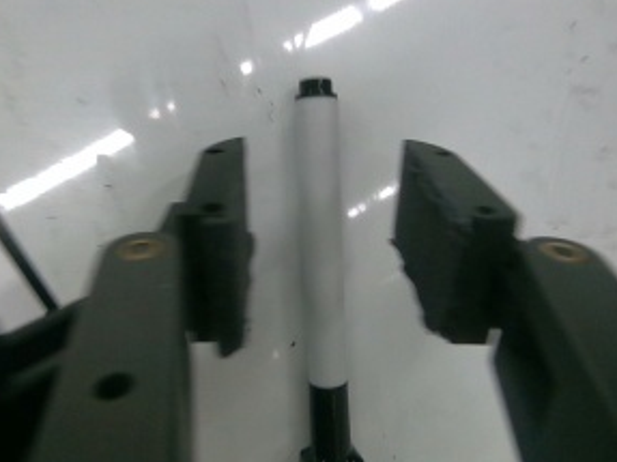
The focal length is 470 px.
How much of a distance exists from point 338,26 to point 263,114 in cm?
3.0

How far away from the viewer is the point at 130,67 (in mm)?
106

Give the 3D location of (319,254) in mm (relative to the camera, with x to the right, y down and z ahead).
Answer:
(3, 6, 116)

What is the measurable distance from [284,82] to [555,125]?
8.3 cm

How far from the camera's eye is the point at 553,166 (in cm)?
14.1

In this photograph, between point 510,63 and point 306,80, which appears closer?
point 306,80

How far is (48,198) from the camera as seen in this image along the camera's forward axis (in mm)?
104

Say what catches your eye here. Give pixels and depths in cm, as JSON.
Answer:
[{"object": "marker", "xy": [319, 235], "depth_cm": 11.5}]

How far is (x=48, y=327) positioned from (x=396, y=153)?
92mm

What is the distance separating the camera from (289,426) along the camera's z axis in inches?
4.93

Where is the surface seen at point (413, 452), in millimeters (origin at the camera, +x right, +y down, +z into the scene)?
(31, 65, 137)

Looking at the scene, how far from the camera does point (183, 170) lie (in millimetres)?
111

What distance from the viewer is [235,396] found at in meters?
0.120

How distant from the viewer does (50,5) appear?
0.099m

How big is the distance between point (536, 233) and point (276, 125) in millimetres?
85

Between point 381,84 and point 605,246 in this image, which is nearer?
point 381,84

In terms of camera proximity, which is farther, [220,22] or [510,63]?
[510,63]

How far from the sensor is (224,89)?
11.2 centimetres
